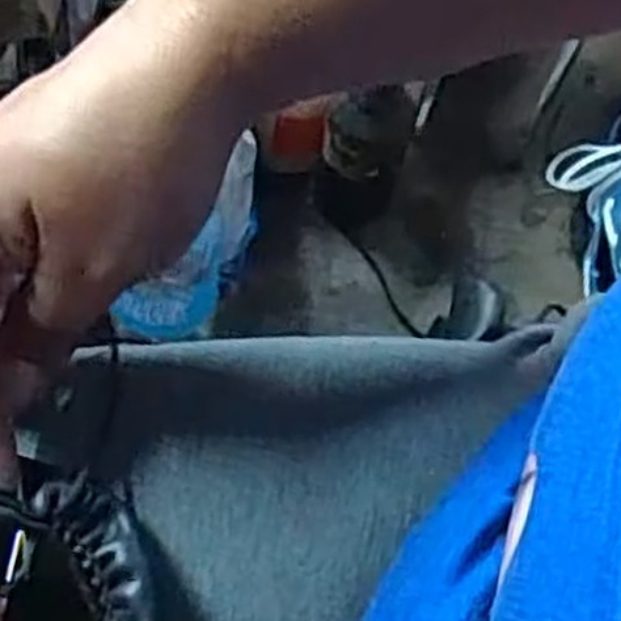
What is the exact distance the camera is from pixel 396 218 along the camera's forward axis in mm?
919

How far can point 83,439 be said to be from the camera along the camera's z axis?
31.3cm

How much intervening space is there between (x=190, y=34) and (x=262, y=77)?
0.077 ft

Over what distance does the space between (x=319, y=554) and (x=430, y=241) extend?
24.81 inches

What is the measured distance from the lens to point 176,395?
330 mm

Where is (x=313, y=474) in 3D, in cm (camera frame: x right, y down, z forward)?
(0.1, 5.0, 31.6)

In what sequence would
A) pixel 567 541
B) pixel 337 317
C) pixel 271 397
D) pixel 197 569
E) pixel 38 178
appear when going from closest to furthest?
pixel 567 541
pixel 38 178
pixel 197 569
pixel 271 397
pixel 337 317

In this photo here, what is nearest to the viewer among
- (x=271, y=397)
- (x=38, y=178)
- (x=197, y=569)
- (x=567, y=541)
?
(x=567, y=541)

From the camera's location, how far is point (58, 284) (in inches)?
10.60

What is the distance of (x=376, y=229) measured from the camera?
0.910m

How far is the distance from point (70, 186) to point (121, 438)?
89mm

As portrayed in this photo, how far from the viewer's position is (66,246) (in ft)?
0.863

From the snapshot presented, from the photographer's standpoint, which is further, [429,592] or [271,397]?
[271,397]

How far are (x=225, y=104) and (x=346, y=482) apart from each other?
0.118 metres

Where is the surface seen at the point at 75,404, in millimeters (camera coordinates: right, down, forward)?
(-74, 29, 322)

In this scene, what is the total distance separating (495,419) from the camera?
330mm

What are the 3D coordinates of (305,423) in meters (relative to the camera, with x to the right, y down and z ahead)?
(-0.002, 0.035, 0.326)

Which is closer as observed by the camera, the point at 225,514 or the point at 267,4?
the point at 267,4

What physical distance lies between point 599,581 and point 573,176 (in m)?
0.721

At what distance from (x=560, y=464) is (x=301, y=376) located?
0.435 feet

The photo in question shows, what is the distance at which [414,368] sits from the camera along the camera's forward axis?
350mm

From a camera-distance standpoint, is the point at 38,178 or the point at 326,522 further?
the point at 326,522

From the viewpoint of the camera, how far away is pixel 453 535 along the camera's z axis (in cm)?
28.4
